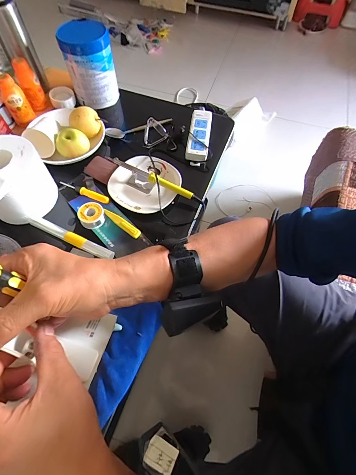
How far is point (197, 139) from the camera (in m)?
0.690
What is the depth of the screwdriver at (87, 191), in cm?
62.0
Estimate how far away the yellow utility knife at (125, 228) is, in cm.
58.0
